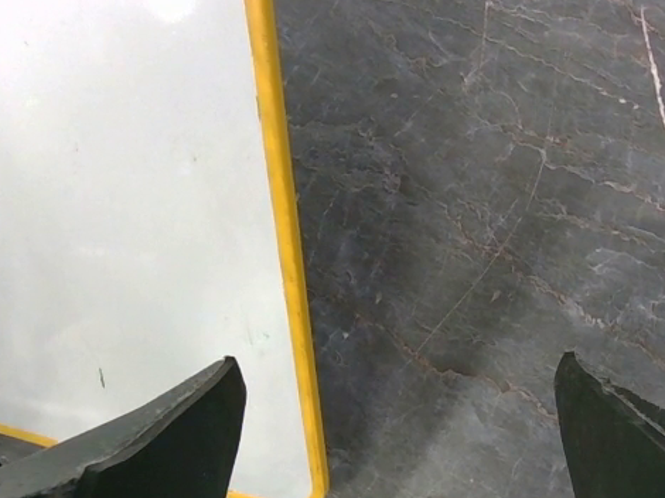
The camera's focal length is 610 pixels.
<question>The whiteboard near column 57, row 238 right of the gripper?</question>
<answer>no</answer>
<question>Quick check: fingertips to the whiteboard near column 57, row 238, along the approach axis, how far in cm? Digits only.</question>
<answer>9</answer>
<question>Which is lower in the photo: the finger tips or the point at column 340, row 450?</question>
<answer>the point at column 340, row 450</answer>
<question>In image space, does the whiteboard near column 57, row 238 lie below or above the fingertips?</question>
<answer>above</answer>
